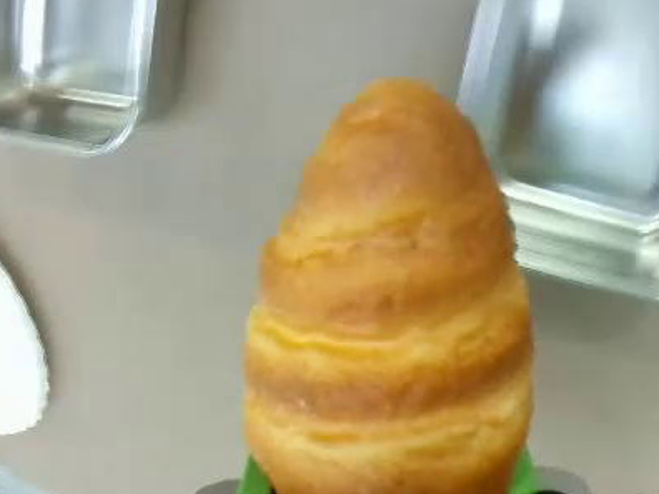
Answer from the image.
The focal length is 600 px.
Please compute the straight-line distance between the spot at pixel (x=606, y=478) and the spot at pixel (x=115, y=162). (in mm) 353 millimeters
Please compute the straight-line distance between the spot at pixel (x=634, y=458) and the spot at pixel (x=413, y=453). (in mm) 298 millimeters
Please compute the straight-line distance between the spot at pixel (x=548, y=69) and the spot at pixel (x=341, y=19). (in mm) 96 millimeters
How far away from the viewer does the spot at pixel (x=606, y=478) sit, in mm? 329 millimeters
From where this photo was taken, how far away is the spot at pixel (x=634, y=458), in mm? 318 millimeters
